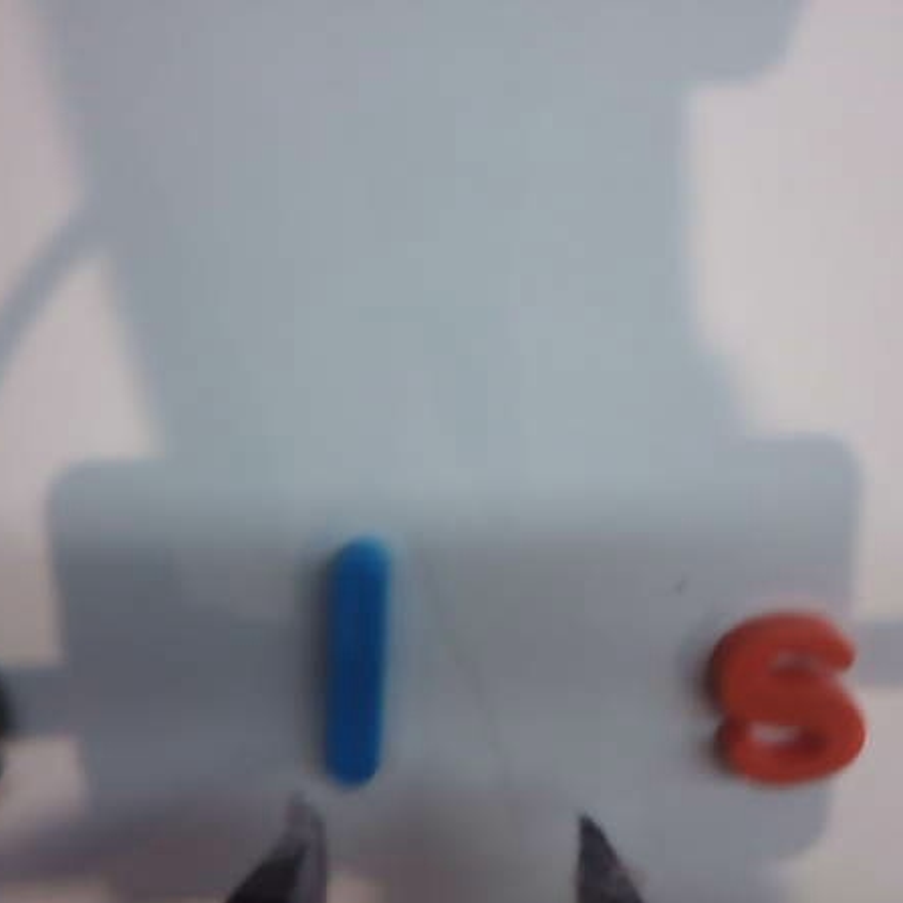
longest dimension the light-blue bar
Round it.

approx. 3 cm

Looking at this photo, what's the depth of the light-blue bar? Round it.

approx. 12 cm

